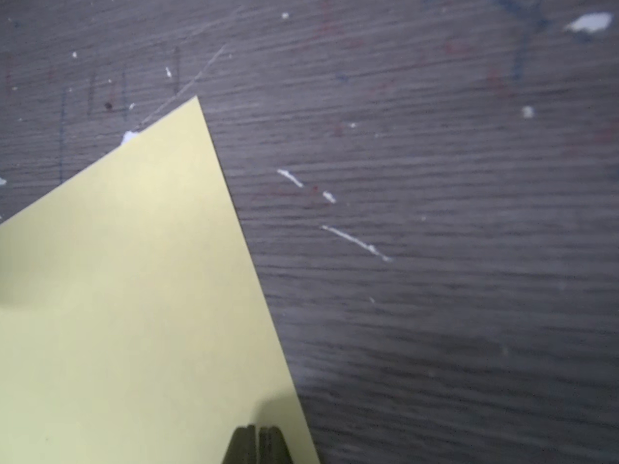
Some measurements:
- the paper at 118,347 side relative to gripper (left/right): Left
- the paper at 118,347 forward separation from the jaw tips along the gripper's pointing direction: 1.0 inches
